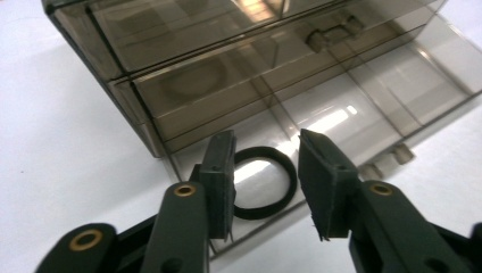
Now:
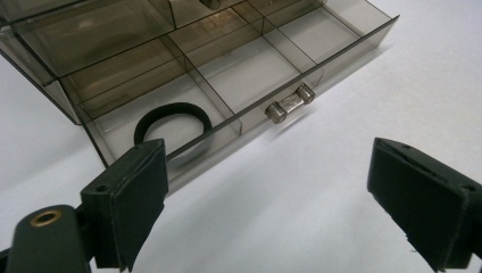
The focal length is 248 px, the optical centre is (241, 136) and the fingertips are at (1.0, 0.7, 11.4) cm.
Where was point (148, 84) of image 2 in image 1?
[230, 121]
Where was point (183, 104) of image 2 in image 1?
[267, 148]
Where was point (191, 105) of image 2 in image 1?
[275, 150]
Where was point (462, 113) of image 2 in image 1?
out of view
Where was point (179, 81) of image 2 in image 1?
[259, 118]
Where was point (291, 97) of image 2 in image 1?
[387, 156]
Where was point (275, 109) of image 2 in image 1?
[370, 170]
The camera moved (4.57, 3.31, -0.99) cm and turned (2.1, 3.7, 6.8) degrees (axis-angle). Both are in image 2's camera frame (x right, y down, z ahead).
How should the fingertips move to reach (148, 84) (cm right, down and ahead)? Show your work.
Same point in image 1: (230, 121)
Lens distortion: small
Corrected for the turn = (230, 121) rotated by (-2.1, -3.7, -6.8) degrees = (213, 132)
Shift in x = 213 − 148 = 65 px
Pixels from centre = 213 − 241 = -28 px
Depth = (focal length × move right − pixels from centre × move ahead) ÷ shift = (248 × 4.57 − (-28) × (-0.99)) ÷ 65 = (1133.36 − 27.72) ÷ 65 = 1105.64 ÷ 65 = 17.0 cm
Right of the camera = (x − centre x) × depth ÷ focal length = (148 − 241) × 17.0 ÷ 248 = -6.4 cm
Down from the camera = (y − centre y) × depth ÷ focal length = (84 − 136) × 17.0 ÷ 248 = -3.6 cm
Offset = (right, down, depth) − fingertips = (-6.4, -3.6, 17.0) − (1.0, 0.7, 11.4) = (-7.4, -4.3, 5.6) cm
Would closing now pinch that exact spot? no
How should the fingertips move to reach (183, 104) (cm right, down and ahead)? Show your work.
Same point in image 1: (267, 148)
Lens distortion: small
Corrected for the turn = (267, 148) rotated by (-2.1, -3.7, -6.8) degrees = (253, 155)
Shift in x = 253 − 183 = 70 px
Pixels from centre = 253 − 241 = 12 px
Depth = (focal length × move right − pixels from centre × move ahead) ÷ shift = (248 × 4.57 − 12 × (-0.99)) ÷ 70 = (1133.36 − (-11.88)) ÷ 70 = 1145.24 ÷ 70 = 16.4 cm
Right of the camera = (x − centre x) × depth ÷ focal length = (183 − 241) × 16.4 ÷ 248 = -3.8 cm
Down from the camera = (y − centre y) × depth ÷ focal length = (104 − 136) × 16.4 ÷ 248 = -2.1 cm
Offset = (right, down, depth) − fingertips = (-3.8, -2.1, 16.4) − (1.0, 0.7, 11.4) = (-4.8, -2.8, 5.0) cm
Would closing now pinch that exact spot? no
